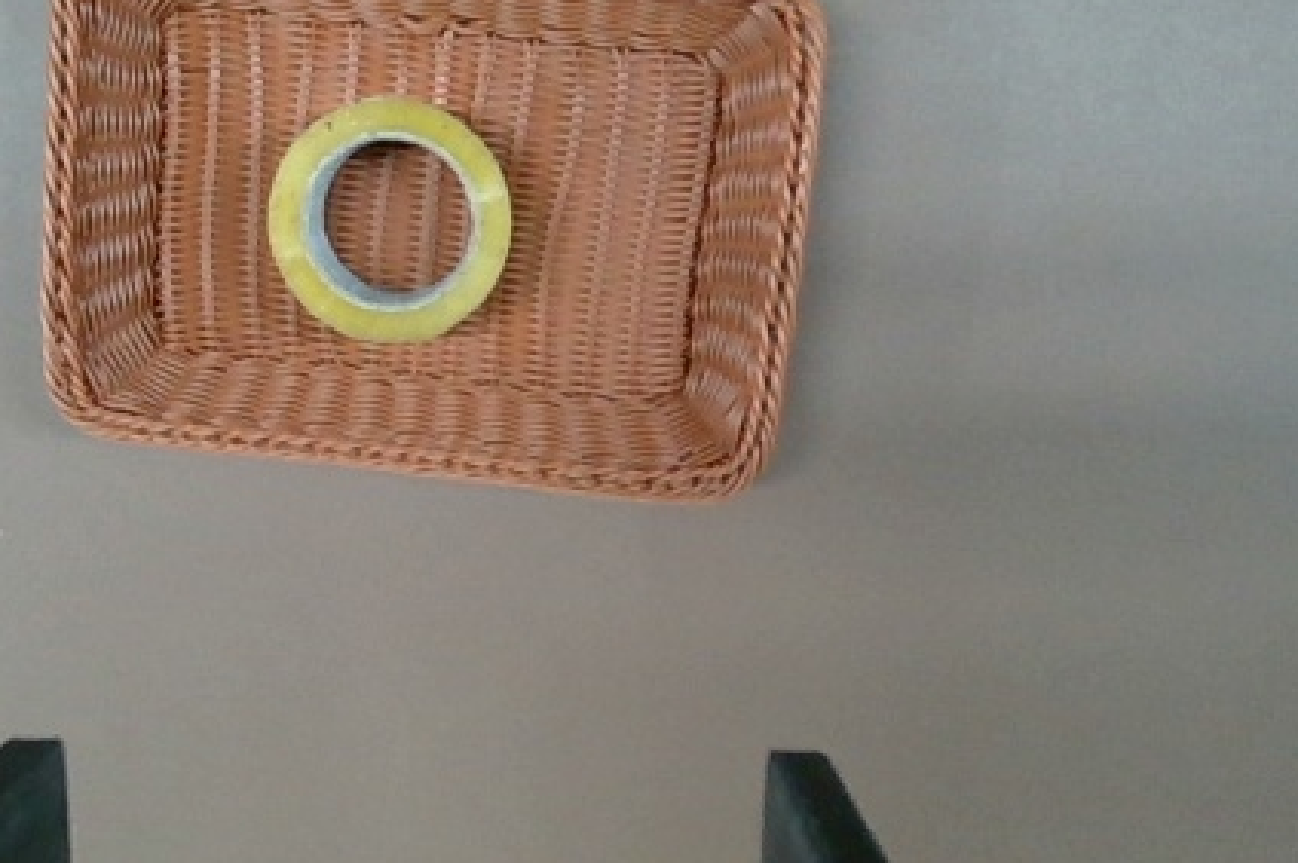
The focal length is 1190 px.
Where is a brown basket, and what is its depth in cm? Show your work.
Pixel: (638, 87)
Endpoints: (48, 159), (802, 241)
Span in pixels = sqrt((802 - 48)^2 + (241 - 159)^2) = 758 px
Real span: about 34.3 cm
Depth = focal length * real span / span in pixels = 1190 * 34.3 / 758 = 53.8 cm
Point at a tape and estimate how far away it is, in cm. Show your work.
Pixel: (393, 316)
Endpoints: (390, 99), (390, 341)
Span in pixels = 341 - 99 = 242 px
Real span: about 11.2 cm
Depth = focal length * real span / span in pixels = 1190 * 11.2 / 242 = 55.1 cm
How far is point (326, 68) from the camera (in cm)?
58.2
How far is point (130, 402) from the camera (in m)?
0.569
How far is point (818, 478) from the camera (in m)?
0.619
